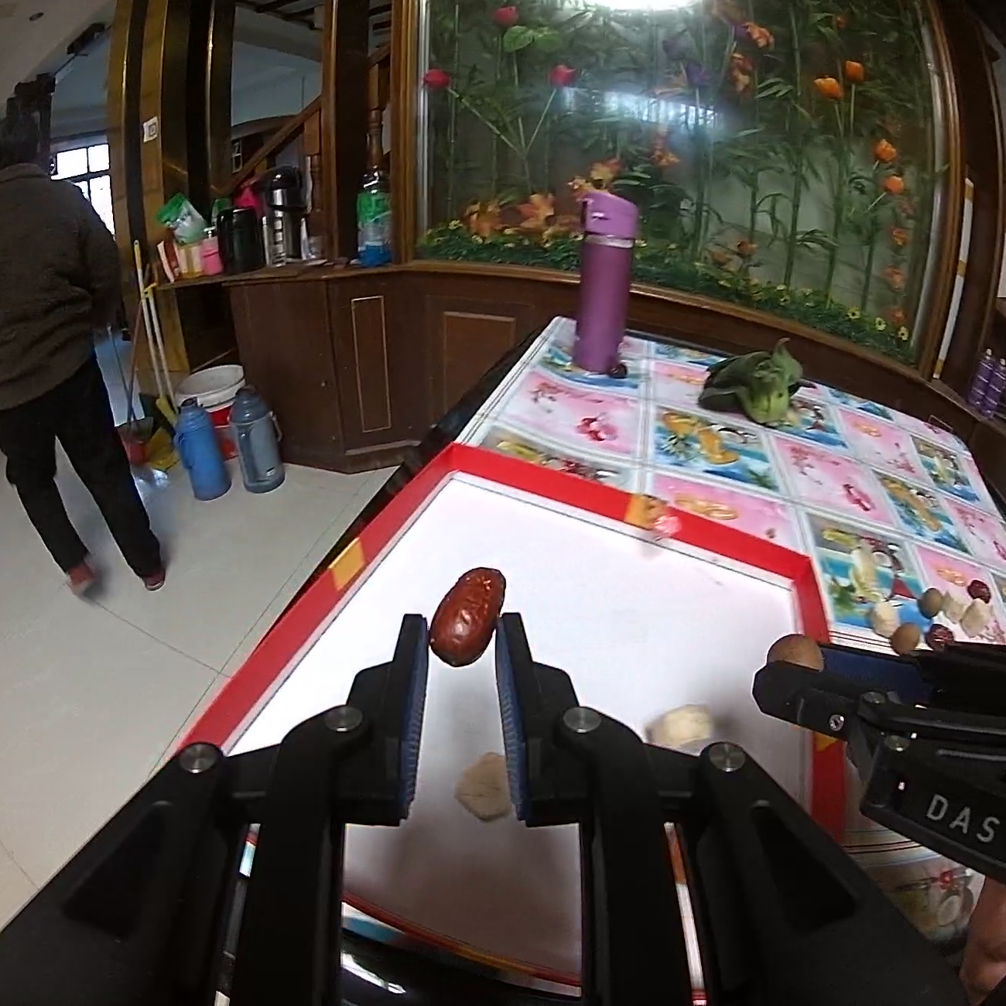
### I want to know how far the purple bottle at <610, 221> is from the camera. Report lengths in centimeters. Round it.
Depth: 43 cm.

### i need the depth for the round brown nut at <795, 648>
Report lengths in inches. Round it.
Around 5 in.

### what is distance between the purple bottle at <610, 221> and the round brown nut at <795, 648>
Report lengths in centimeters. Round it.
It's about 47 cm.

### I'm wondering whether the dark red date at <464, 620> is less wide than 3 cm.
yes

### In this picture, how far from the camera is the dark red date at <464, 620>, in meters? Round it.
The depth is 0.11 m.

